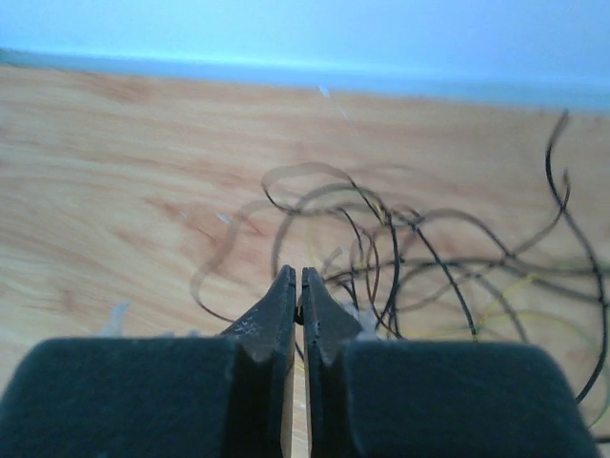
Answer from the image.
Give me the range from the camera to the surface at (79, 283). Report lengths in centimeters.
34.6cm

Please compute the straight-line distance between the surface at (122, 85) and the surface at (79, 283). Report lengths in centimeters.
21.4cm

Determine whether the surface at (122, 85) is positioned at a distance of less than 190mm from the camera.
No

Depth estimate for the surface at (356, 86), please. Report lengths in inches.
12.7in

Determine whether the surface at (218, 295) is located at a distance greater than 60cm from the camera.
No

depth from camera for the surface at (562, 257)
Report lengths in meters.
0.243m

